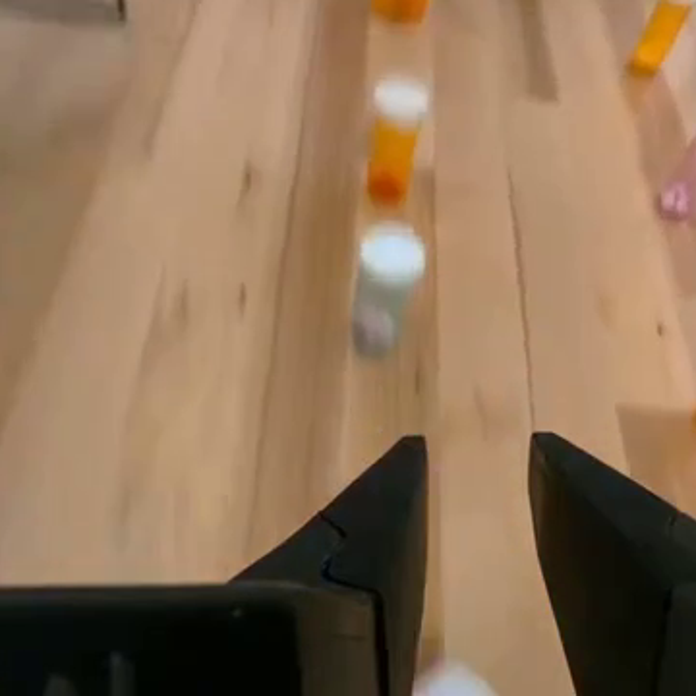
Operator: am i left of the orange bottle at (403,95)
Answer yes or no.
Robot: no
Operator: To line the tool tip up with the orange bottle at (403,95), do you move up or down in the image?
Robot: up
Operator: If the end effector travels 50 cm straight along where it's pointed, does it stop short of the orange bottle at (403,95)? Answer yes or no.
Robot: no
